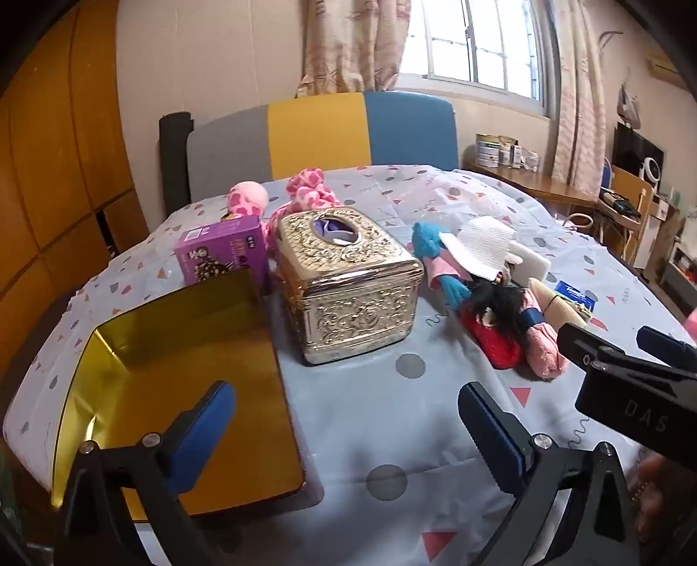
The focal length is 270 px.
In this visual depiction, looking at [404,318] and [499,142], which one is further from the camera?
[499,142]

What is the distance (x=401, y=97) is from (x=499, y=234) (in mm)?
857

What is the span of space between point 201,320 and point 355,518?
305 mm

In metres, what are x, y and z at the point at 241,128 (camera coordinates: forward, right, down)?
(0.835, -0.417, -0.699)

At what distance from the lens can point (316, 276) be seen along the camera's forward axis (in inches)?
8.28

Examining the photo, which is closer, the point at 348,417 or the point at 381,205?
the point at 348,417

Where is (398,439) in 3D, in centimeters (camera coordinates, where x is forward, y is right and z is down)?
(19.7, 4.3, 11.0)

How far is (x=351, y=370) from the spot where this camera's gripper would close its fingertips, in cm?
13.1

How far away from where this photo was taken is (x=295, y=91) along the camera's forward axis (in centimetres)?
92.3

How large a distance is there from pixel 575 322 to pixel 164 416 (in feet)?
1.566

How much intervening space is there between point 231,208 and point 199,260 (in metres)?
0.137

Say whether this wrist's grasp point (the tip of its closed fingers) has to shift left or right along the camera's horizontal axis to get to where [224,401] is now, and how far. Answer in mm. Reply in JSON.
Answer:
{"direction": "left", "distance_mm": 50}

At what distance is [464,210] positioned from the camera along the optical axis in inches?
21.40

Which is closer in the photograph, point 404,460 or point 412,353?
point 404,460

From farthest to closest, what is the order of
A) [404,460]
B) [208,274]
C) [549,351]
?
[208,274] > [549,351] > [404,460]

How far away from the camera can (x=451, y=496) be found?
15.1 centimetres

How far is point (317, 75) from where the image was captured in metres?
0.853

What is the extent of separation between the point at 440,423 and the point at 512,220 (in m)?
0.511

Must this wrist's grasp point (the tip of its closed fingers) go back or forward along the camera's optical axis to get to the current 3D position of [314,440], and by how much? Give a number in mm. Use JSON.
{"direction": "forward", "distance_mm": 70}

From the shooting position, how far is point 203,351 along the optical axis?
0.944ft

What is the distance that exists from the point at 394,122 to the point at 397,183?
38.1cm

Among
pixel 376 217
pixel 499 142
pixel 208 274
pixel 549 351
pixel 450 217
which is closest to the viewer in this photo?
pixel 549 351

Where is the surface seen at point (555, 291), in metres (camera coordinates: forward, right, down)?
(0.301, 0.302, -0.019)

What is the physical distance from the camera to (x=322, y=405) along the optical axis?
0.747ft

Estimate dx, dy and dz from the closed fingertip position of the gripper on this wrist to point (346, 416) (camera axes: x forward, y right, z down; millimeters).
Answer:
(88, 0, 62)

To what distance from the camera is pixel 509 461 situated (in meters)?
0.060

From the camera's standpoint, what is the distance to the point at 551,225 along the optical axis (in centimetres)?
58.1
